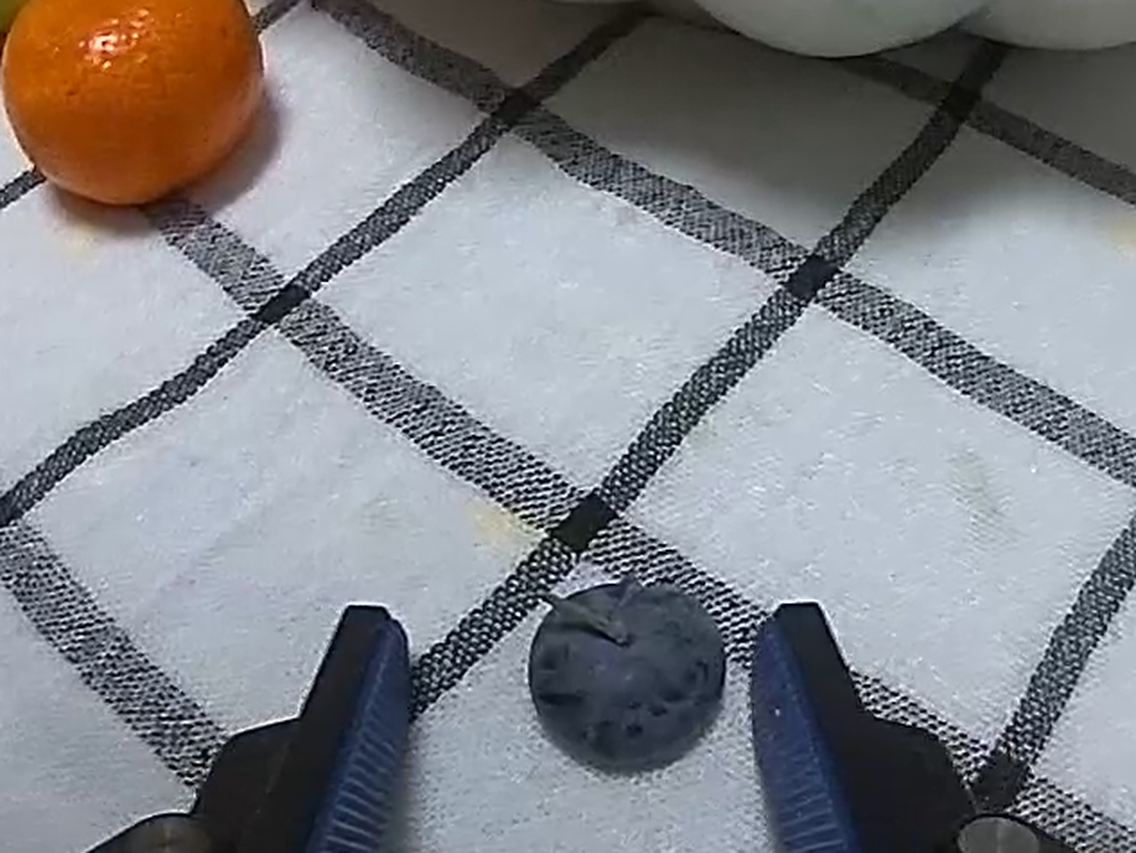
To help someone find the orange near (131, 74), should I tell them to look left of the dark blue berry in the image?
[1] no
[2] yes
2
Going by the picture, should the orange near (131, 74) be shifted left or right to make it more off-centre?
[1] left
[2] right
1
